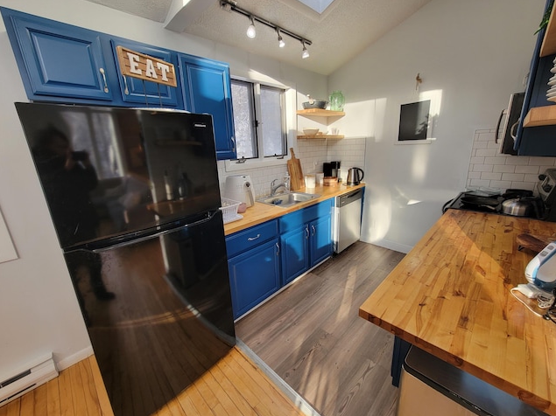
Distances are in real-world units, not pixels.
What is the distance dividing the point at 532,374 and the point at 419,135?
2574 mm

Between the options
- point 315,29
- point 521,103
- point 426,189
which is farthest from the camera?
point 426,189

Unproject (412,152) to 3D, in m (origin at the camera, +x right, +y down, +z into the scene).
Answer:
(1.59, -0.66, 2.70)

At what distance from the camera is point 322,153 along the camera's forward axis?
134 inches

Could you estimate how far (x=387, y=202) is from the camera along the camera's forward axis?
10.00 ft

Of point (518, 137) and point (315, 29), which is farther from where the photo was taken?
point (315, 29)

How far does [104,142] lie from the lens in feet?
3.10

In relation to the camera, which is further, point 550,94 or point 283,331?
point 283,331

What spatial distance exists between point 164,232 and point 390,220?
9.30 feet

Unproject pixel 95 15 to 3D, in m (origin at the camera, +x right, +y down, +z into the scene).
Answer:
(-1.15, -1.21, 1.44)

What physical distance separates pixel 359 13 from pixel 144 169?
240 centimetres

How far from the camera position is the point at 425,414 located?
2.70 ft

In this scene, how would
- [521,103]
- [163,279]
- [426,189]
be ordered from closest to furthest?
[163,279], [521,103], [426,189]

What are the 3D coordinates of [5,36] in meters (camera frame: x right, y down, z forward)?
(-1.47, -0.93, 1.24)

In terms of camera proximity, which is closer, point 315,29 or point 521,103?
point 521,103

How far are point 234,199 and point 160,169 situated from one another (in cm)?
101

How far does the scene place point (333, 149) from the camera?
339 centimetres

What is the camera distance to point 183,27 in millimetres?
1747

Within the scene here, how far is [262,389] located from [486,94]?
310 centimetres

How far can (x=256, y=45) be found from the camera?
2.24 meters

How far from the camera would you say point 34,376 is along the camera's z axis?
1.47 metres

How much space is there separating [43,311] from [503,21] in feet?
13.7

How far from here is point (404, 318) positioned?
30.7 inches
